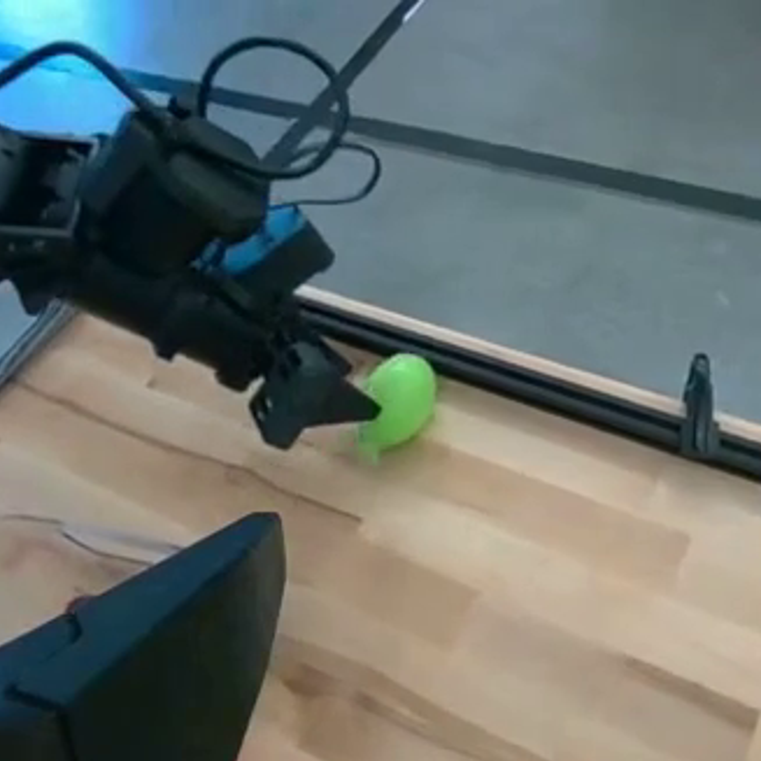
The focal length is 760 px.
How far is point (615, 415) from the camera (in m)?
0.535
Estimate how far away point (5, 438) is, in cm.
60.9
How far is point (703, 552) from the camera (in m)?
0.486
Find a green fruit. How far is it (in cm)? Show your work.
Position in the image: (399, 401)
Endpoints: (393, 447), (403, 352)
Size in the image = √((403 - 393)² + (447 - 352)²) = 96 px
True size ≈ 6.8 cm
Distance from the camera = focal length · true size / size in the image = 760 · 6.8 / 96 = 53.8 cm
